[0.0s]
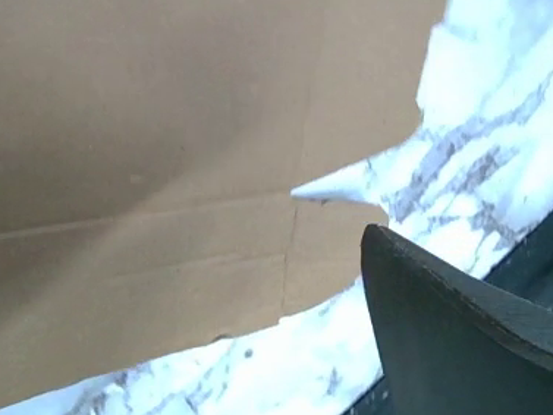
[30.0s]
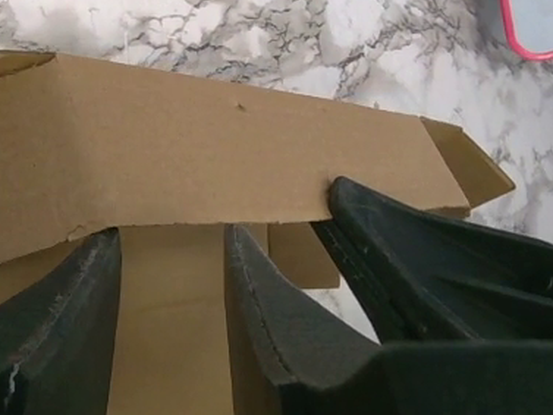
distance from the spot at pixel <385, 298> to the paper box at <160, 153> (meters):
0.079
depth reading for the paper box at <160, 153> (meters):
0.162
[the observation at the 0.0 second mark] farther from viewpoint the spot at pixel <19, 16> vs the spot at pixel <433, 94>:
spot at pixel <433, 94>
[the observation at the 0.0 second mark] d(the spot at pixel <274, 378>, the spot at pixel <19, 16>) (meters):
0.165
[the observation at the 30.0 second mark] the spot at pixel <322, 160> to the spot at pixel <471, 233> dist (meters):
0.052
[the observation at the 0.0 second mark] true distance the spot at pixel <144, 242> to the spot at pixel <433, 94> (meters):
0.128
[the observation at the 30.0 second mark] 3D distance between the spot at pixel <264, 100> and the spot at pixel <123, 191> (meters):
0.074
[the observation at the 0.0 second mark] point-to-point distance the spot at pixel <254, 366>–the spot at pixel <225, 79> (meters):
0.109
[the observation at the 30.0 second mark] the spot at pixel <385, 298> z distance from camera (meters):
0.193
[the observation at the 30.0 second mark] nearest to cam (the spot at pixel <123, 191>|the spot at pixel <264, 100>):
spot at pixel <123, 191>
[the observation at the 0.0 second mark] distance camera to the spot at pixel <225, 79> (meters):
0.178
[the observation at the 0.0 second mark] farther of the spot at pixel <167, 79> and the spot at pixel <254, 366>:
spot at pixel <254, 366>
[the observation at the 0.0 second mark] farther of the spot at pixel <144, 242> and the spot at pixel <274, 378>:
spot at pixel <274, 378>
